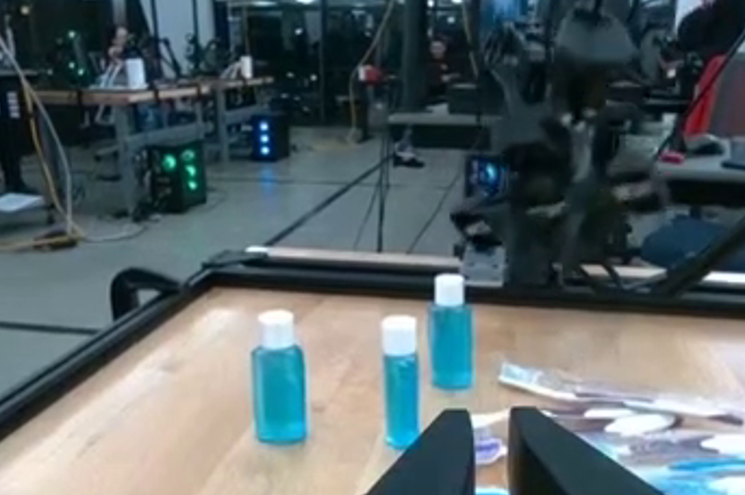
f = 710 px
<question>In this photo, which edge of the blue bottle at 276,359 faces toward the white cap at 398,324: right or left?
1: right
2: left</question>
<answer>1</answer>
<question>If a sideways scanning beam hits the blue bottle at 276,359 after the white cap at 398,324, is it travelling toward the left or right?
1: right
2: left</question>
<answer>2</answer>
